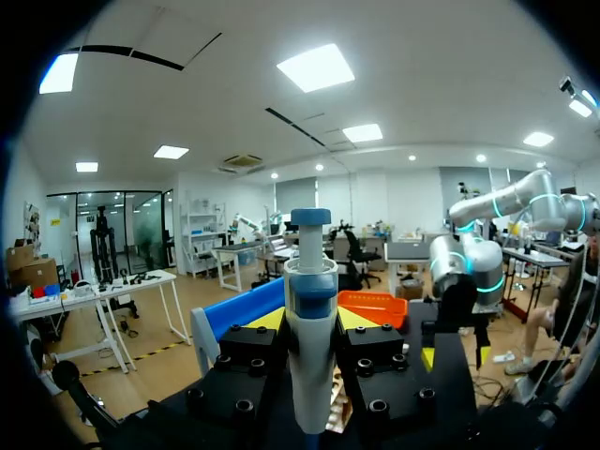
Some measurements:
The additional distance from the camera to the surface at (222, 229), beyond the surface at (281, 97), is 3.02 metres.
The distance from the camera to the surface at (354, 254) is 3.12 metres.
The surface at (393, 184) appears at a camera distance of 4.95 metres.
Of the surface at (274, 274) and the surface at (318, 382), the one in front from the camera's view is the surface at (318, 382).
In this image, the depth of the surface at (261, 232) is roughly 2.99 metres.
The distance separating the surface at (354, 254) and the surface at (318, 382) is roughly 3.12 metres.
